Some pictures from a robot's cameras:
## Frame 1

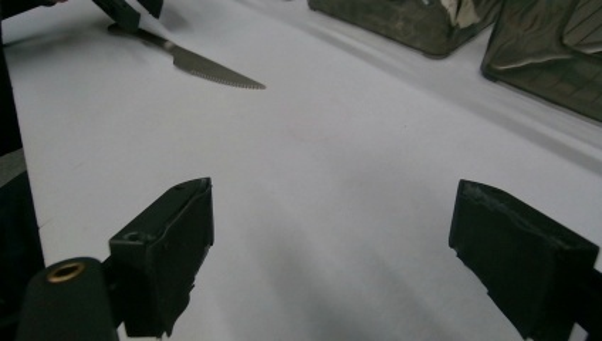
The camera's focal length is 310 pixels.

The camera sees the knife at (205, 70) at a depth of 25.4 cm.
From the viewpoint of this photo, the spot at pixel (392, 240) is 13.4 cm away.
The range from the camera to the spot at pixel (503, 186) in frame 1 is 14.1 cm.
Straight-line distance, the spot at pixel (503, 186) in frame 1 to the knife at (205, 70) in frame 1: 22.4 cm.
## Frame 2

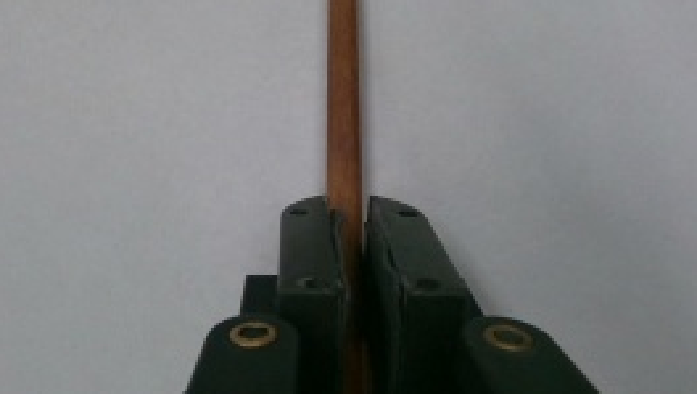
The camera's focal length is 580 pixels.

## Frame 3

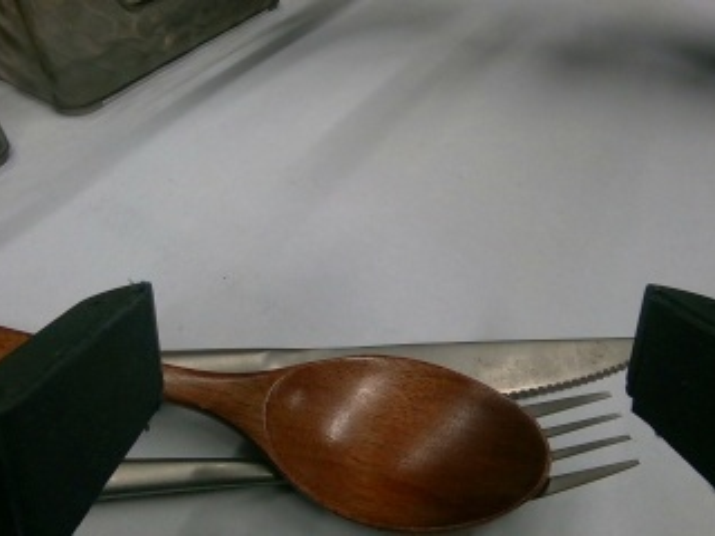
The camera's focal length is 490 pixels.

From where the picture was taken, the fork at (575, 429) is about 13.5 cm away.
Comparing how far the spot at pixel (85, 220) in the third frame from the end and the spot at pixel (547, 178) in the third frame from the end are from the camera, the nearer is the spot at pixel (547, 178) in the third frame from the end.
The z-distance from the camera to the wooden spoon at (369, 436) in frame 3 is 11.4 cm.
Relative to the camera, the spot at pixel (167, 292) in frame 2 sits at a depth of 10.8 cm.
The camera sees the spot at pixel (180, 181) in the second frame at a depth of 11.5 cm.
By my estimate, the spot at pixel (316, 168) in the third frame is 19.3 cm from the camera.
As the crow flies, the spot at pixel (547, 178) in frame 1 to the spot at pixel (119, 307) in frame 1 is 17.1 cm.
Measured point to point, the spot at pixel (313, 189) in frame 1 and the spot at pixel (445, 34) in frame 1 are 13.6 cm apart.
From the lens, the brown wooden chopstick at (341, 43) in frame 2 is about 12.2 cm away.
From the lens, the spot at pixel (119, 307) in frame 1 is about 6.4 cm away.
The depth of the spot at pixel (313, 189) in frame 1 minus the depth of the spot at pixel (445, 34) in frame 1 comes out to -3.9 cm.
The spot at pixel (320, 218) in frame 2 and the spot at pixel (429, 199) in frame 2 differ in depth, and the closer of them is the spot at pixel (320, 218) in frame 2.
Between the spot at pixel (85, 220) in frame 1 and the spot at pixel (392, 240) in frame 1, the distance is 16.7 cm.
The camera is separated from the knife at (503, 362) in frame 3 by 14.4 cm.
